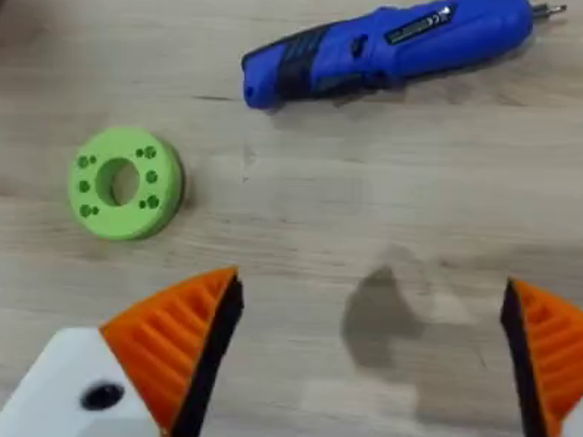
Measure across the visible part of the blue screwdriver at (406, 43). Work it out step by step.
Real span ≈ 22.2 cm
Opposite edges: (244, 74), (548, 17)
Apparent span = √((548 - 244)² + (74 - 17)²) = 309 px
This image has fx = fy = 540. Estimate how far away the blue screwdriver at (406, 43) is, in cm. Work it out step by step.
Depth = focal length · real span / apparent span = 540 · 22.2 / 309 = 38.8 cm
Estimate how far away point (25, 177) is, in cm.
45.3
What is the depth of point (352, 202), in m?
0.400
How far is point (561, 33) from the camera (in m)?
0.383
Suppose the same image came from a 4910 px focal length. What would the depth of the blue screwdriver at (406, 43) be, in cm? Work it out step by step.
Depth = focal length · real span / apparent span = 4910 · 22.2 / 309 = 352.8 cm
